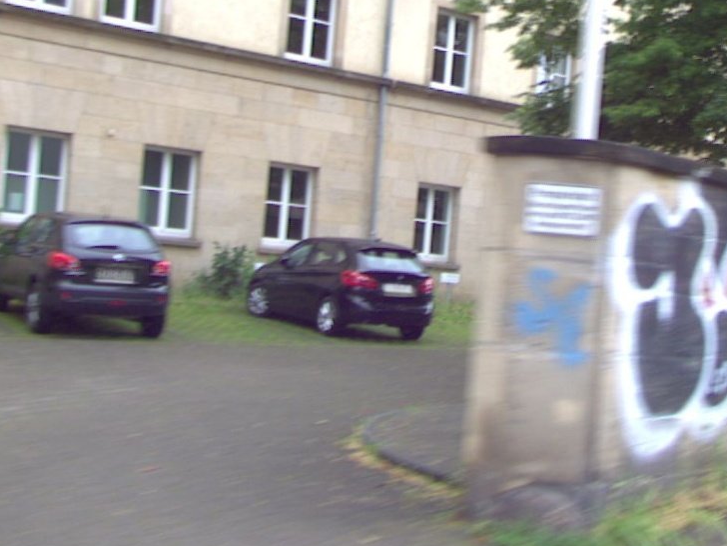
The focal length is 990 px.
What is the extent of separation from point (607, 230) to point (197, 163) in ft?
51.9

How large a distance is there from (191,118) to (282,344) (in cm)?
726

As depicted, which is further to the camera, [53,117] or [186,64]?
[186,64]

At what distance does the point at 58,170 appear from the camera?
1862 centimetres

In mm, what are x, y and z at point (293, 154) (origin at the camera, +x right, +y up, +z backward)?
(-1451, 2379, -20646)

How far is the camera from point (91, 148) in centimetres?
1858

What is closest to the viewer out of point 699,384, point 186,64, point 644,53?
point 699,384

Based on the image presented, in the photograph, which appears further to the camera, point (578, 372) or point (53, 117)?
point (53, 117)

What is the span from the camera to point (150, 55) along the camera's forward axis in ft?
62.3

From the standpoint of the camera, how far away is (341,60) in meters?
21.1

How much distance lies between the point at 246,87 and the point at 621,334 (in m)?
16.0

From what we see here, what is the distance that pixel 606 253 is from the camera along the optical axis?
4884 millimetres

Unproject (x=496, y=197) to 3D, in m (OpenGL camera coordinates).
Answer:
(0.69, 0.38, -5.11)

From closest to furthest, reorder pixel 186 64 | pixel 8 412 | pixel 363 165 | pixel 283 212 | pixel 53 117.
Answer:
pixel 8 412, pixel 53 117, pixel 186 64, pixel 363 165, pixel 283 212

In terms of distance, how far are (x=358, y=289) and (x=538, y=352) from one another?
10603 millimetres

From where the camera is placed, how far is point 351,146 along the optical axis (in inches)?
839

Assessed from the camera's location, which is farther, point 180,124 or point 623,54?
point 180,124

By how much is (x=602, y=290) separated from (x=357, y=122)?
664 inches

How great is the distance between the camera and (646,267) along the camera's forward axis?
5053 mm

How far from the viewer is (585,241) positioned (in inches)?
192

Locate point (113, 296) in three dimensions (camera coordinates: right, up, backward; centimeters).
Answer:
(-324, -29, -1288)

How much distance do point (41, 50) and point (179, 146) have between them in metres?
3.09

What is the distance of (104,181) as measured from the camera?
1873 cm
